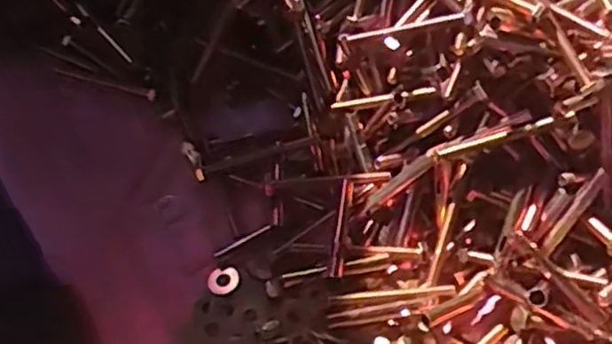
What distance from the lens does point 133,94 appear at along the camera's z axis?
569mm

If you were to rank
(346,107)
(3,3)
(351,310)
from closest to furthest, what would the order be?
(351,310) < (346,107) < (3,3)

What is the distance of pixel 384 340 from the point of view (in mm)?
455

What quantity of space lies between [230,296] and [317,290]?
0.216 feet

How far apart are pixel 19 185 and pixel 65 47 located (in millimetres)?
137

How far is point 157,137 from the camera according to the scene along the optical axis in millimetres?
548

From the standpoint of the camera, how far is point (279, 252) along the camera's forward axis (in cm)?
49.0

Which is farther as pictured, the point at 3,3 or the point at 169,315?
the point at 3,3

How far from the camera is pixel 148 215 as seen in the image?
1.724 feet

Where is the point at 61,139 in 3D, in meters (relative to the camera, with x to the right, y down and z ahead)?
(-0.214, -0.028, 0.563)

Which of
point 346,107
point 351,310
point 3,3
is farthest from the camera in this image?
point 3,3

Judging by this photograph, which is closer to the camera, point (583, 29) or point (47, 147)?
point (583, 29)

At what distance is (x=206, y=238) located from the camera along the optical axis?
0.508 meters

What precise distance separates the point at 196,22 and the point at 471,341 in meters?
0.355

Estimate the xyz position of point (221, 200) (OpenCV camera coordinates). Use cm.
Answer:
(-6.9, 2.3, 52.3)

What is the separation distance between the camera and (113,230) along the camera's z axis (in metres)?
0.520

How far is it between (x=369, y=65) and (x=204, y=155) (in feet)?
0.517

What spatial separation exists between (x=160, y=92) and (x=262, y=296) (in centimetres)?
21.6

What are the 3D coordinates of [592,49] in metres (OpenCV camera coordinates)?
(0.212, -0.091, 0.475)

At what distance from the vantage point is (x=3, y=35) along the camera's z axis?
2.037 feet

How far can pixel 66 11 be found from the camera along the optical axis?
59.6cm

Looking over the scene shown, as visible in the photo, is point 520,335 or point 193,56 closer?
point 520,335

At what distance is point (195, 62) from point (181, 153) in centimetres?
8.5
